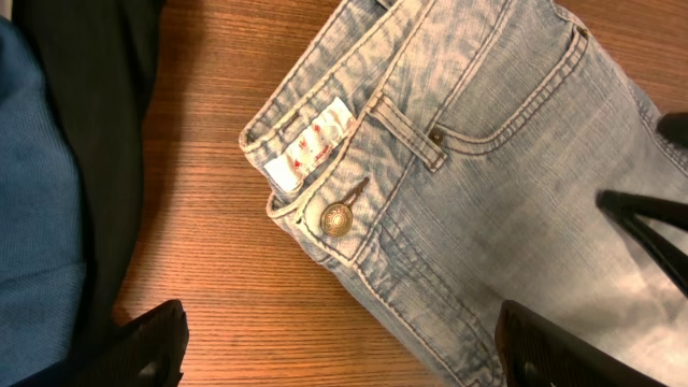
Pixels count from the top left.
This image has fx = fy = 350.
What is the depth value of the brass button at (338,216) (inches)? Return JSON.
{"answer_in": 7.2}
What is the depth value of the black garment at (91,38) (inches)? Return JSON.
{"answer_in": 5.7}
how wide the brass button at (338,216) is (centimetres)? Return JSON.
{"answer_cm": 1.6}
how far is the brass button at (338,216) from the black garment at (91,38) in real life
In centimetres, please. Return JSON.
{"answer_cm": 13.4}
